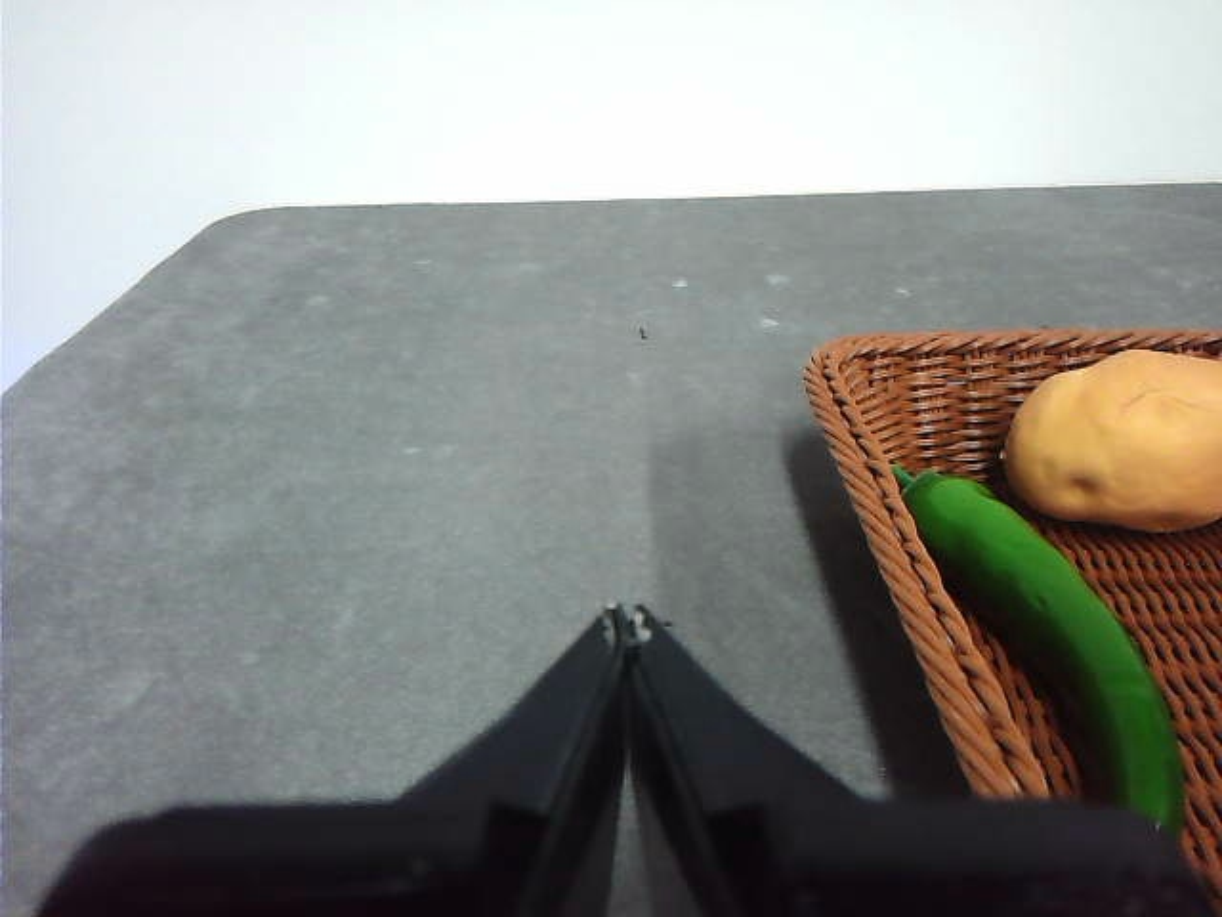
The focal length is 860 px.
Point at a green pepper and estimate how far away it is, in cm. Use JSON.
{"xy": [1037, 602], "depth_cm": 25.6}
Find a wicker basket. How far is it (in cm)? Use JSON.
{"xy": [923, 402], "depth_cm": 36.2}
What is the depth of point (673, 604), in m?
0.317
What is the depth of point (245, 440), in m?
0.419
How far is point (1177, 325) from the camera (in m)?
0.517
